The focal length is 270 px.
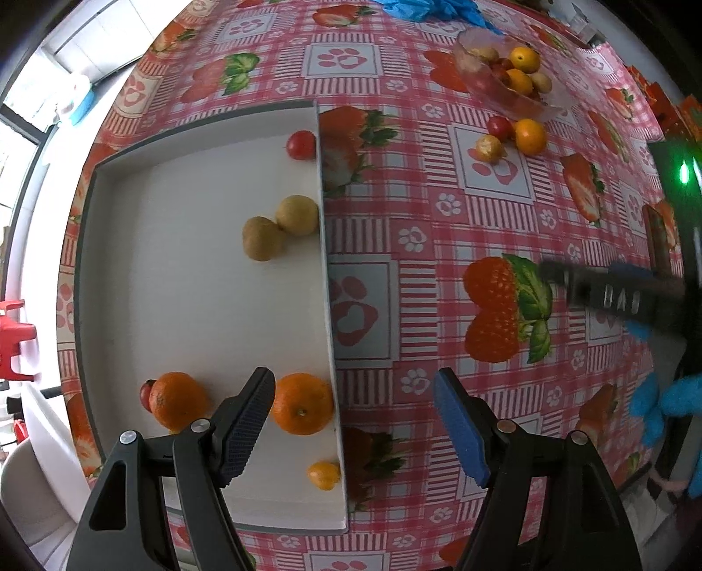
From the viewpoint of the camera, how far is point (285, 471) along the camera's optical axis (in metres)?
0.164

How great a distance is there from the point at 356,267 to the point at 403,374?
78 mm

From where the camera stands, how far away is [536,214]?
18.6 cm

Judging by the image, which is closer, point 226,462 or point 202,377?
point 226,462

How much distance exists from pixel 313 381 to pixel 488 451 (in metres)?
0.108

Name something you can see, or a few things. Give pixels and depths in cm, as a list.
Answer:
- strawberry-print tablecloth (439,272): 18.0 cm
- small kumquat (324,475): 15.2 cm
- white tray (132,272): 16.7 cm
- cherry tomato (146,393): 14.3 cm

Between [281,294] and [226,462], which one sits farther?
[281,294]

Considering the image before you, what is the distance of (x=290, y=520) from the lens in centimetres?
14.3

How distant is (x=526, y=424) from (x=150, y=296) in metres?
0.320

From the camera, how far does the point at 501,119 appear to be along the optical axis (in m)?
0.171

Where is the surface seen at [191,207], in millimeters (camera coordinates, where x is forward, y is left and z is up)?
(173, 125, 72)

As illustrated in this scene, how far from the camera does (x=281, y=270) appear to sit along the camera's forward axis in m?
0.174

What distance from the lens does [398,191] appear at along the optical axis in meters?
0.183

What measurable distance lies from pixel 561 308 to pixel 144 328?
34.2cm

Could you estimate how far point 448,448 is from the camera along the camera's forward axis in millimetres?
172

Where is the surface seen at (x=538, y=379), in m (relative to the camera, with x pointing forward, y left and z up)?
(0.177, -0.150, -0.065)

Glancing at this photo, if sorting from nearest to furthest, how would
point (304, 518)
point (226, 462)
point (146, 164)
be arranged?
point (226, 462)
point (304, 518)
point (146, 164)

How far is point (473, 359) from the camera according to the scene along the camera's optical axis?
177mm
